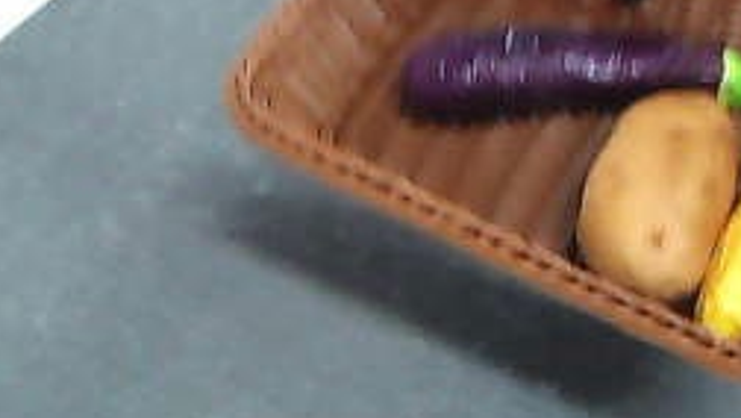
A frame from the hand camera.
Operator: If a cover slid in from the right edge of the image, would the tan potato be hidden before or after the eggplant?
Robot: Before
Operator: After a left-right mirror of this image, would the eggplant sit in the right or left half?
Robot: Left
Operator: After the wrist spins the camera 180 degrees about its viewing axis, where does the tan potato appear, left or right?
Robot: Left
